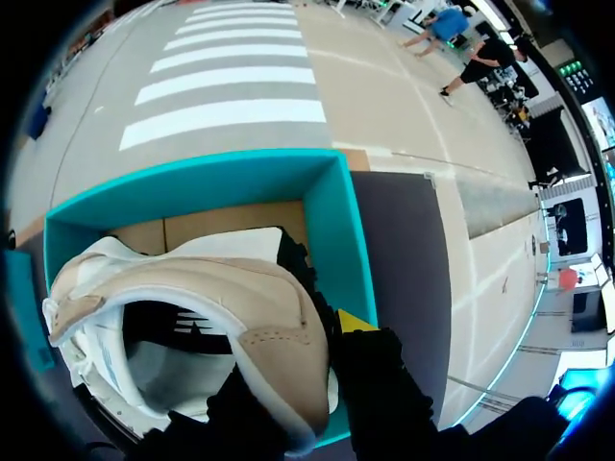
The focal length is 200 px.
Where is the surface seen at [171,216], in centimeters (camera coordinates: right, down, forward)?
(-21.0, -2.8, 22.8)

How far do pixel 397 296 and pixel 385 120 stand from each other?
1584 mm

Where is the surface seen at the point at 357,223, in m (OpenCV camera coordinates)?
(0.031, -0.011, 0.168)

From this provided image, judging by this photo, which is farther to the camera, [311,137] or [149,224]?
[311,137]

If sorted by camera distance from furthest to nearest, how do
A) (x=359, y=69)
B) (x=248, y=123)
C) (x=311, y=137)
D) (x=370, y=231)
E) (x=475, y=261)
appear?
(x=475, y=261), (x=359, y=69), (x=311, y=137), (x=248, y=123), (x=370, y=231)

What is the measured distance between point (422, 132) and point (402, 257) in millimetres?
1807

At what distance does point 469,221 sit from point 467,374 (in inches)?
72.89

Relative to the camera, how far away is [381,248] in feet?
1.118

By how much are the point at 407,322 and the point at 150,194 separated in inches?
17.34

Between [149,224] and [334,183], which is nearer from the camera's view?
[334,183]

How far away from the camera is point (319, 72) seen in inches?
50.98

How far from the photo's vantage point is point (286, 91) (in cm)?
108.9

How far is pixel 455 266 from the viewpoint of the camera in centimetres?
149.7

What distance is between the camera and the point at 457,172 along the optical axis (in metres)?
1.699

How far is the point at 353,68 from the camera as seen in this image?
1.429 metres

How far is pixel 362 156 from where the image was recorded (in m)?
1.285

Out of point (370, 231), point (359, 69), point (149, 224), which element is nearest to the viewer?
point (149, 224)

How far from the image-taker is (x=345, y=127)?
4.215 ft

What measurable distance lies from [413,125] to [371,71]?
731mm

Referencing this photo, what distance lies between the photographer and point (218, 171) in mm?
150

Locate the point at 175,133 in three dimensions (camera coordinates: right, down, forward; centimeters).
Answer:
(-81.0, -57.0, 80.2)

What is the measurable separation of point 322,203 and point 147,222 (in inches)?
9.98

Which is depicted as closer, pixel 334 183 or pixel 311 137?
pixel 334 183
